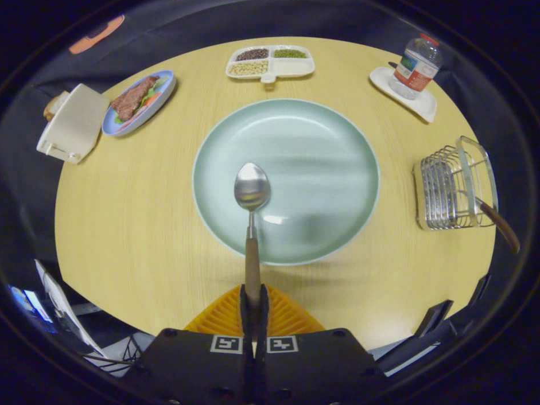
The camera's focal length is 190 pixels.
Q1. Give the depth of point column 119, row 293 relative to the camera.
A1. approximately 20.1 centimetres

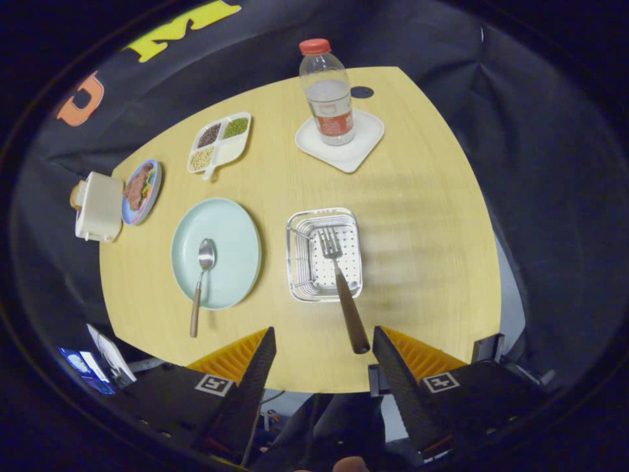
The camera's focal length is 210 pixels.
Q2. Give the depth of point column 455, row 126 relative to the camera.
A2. approximately 61.8 centimetres

